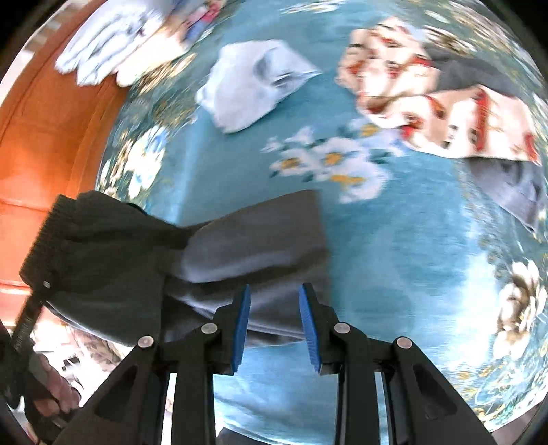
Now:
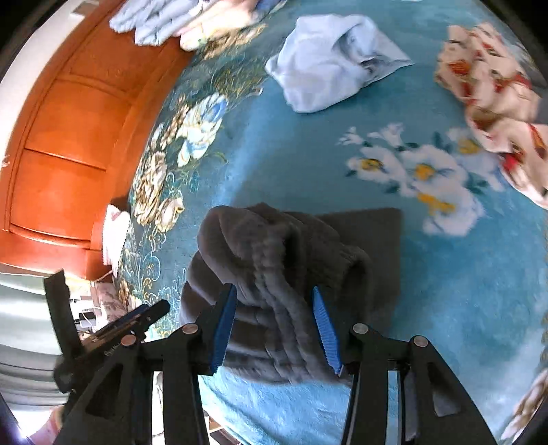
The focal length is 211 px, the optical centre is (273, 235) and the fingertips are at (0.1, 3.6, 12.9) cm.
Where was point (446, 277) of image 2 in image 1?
[370, 232]
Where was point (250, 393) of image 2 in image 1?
[239, 381]
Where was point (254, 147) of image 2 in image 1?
[195, 169]
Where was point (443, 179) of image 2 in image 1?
[350, 160]
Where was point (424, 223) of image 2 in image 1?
[340, 196]
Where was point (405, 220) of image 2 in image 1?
[321, 197]
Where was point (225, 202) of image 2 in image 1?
[177, 219]
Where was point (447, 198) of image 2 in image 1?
[356, 173]
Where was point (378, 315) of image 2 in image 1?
[317, 275]
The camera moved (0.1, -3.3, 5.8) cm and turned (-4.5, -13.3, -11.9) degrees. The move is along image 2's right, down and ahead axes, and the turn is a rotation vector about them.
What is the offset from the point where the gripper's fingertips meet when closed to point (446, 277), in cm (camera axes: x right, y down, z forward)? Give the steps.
Match in image 1: (370, 232)
Lens distortion: too large to triangulate
Estimated depth ≈ 15.6 cm
Right of the camera ≈ 17.5 cm
Down from the camera ≈ 4.3 cm
Offset = (right, down, depth) - fingertips = (17.5, 4.3, 15.6) - (0.1, 3.6, 12.9) = (17.4, 0.7, 2.7) cm
If I closed now, would that point be between the fingertips? no
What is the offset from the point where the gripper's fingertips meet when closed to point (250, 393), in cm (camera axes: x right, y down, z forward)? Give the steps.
Match in image 1: (239, 381)
Lens distortion: too large to triangulate
Estimated depth ≈ 25.4 cm
Right of the camera ≈ -3.6 cm
Down from the camera ≈ 24.2 cm
Offset = (right, down, depth) - fingertips = (-3.6, 24.2, 25.4) - (0.1, 3.6, 12.9) = (-3.7, 20.6, 12.5) cm
If I closed now, would that point be between the fingertips? no
